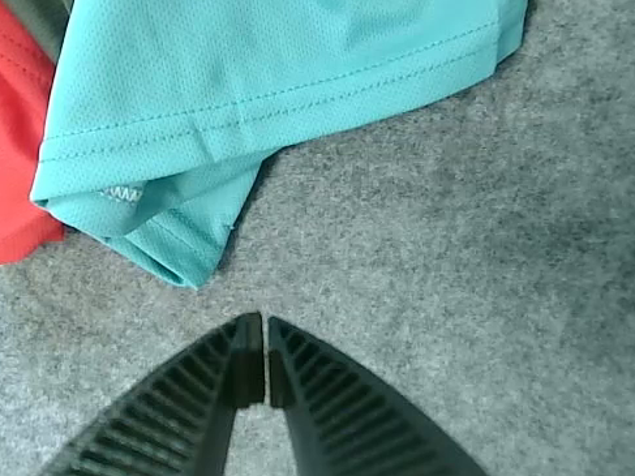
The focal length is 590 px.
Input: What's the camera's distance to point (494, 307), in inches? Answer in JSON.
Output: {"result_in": 8.1}
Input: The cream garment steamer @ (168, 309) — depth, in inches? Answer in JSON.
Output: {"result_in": null}
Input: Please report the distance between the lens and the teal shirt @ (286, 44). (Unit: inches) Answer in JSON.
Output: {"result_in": 6.8}
